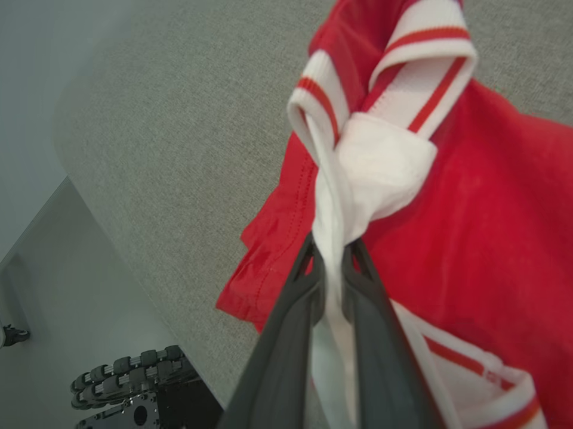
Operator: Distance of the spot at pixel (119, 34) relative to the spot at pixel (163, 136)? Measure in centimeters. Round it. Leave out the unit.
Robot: 15
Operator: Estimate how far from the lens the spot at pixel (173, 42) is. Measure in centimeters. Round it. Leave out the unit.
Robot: 24
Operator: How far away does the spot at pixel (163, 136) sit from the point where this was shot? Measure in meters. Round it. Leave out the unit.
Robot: 0.21
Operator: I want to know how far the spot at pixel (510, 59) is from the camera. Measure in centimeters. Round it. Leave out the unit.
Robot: 11
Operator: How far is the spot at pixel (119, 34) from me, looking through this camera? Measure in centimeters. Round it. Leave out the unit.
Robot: 28
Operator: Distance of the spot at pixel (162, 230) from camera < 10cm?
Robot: no
